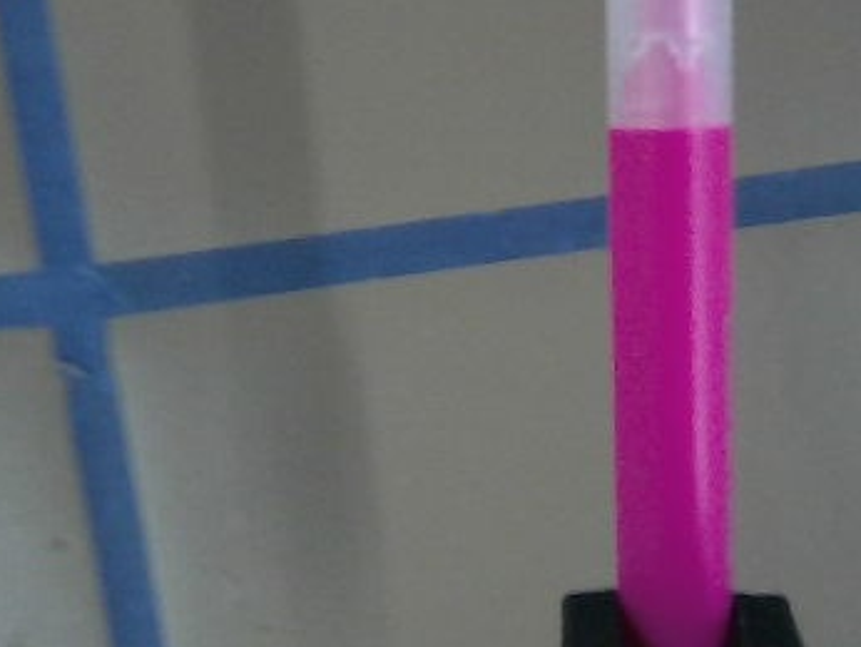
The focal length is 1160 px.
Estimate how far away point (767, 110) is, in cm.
22.3
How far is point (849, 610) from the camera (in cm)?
23.2
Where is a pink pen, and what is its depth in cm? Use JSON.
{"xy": [670, 113], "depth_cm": 13.6}
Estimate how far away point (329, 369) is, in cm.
21.9
